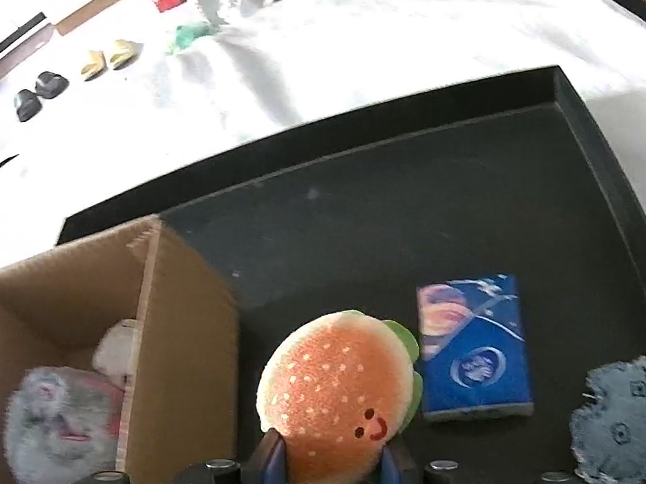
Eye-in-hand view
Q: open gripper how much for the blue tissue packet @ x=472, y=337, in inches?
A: I'd estimate 1.9 in.
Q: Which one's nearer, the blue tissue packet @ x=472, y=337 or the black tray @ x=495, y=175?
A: The blue tissue packet is nearer.
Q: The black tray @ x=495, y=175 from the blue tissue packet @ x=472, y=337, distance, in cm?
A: Best guess: 11.9 cm.
